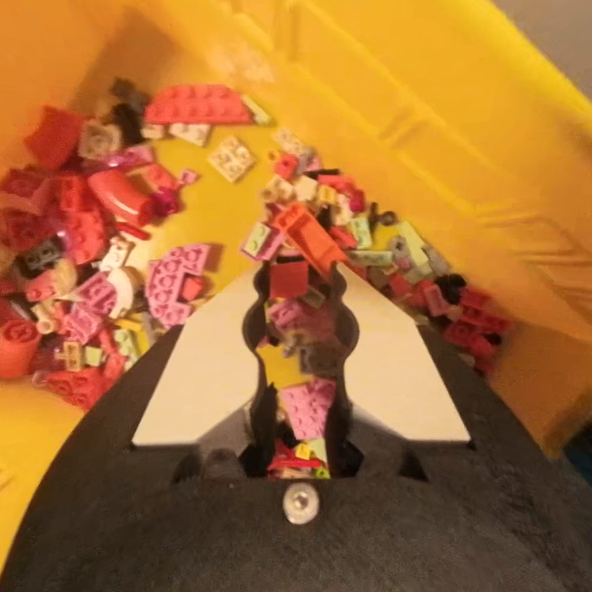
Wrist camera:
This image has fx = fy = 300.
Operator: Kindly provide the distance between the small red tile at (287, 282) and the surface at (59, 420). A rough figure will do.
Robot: 135 millimetres
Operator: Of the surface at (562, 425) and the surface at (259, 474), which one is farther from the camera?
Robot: the surface at (259, 474)
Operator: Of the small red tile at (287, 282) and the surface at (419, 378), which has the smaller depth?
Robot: the surface at (419, 378)
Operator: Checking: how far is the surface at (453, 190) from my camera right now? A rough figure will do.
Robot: 108 millimetres
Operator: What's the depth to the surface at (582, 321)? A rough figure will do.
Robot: 129 millimetres
